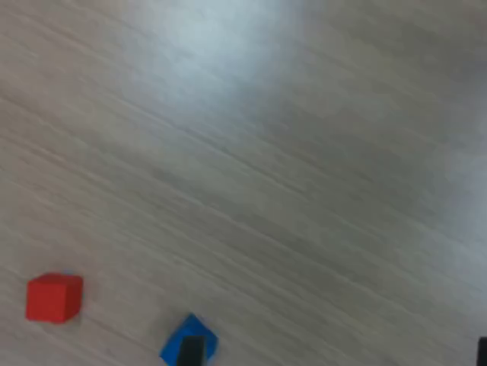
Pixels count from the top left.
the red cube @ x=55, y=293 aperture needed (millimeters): 34
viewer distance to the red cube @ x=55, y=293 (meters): 0.294
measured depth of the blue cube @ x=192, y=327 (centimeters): 30.0
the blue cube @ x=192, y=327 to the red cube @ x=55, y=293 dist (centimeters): 8.8
